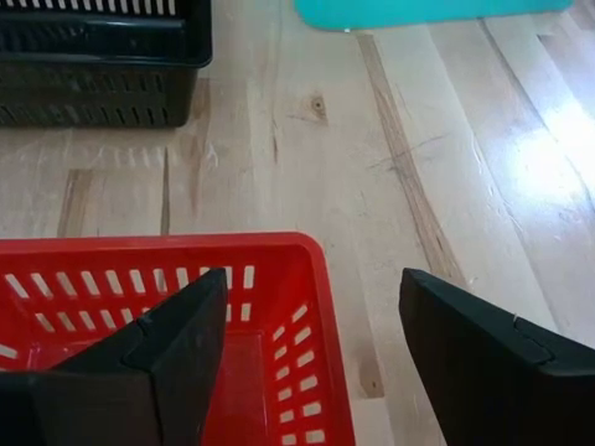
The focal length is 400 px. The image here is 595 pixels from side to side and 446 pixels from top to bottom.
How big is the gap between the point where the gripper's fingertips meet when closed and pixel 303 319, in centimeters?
2.0

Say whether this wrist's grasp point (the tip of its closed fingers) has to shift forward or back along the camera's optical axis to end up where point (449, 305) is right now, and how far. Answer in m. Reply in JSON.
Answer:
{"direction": "back", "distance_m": 0.024}

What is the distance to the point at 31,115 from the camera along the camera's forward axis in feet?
0.592

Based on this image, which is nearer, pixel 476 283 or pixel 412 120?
pixel 476 283

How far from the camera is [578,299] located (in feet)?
0.648

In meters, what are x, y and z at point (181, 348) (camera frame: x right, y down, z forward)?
(-0.019, 0.021, 0.065)

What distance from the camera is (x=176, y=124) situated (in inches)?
7.85

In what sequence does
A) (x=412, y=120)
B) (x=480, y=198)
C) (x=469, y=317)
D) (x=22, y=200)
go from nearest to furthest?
1. (x=469, y=317)
2. (x=22, y=200)
3. (x=480, y=198)
4. (x=412, y=120)

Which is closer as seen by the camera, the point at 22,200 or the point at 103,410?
the point at 103,410

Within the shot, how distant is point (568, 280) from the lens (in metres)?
0.202

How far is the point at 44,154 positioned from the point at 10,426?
0.613 feet

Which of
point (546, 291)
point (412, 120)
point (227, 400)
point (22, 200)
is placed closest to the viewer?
point (227, 400)

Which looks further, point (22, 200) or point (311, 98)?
point (311, 98)

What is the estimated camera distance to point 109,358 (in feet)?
0.195

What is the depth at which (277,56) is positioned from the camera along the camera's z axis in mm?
248

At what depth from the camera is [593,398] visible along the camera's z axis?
0.052m

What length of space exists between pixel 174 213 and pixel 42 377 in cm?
15.5

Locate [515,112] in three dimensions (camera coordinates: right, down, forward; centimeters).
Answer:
(13.8, -7.0, 25.9)

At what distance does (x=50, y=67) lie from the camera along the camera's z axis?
15.2 centimetres

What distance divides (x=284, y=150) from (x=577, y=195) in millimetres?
167

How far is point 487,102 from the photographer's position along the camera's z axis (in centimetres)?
25.9

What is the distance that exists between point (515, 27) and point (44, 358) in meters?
0.364

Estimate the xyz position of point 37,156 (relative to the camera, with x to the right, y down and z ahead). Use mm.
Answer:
(-124, -32, 186)

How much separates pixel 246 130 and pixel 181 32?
0.268 ft

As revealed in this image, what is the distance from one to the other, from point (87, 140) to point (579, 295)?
0.253 metres

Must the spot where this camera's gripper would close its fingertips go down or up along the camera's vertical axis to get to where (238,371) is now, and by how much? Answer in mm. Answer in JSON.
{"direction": "down", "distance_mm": 39}

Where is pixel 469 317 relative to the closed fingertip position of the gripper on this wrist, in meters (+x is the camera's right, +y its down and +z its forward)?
(0.027, 0.000, -0.030)
